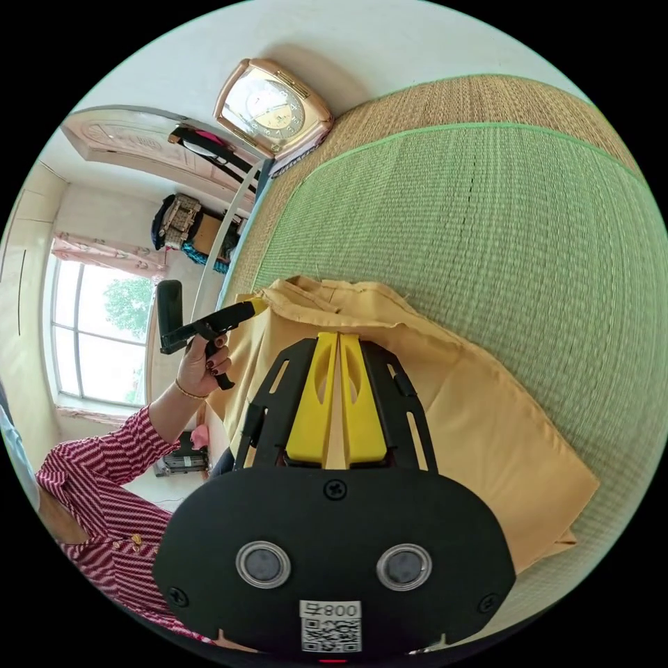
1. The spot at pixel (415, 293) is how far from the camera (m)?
0.198 metres
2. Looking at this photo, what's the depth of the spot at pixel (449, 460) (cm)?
13.3 centimetres
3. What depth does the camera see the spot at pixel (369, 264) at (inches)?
9.8 inches
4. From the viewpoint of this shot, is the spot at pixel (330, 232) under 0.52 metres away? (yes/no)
Yes
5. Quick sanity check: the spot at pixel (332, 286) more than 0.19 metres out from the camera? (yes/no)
Yes
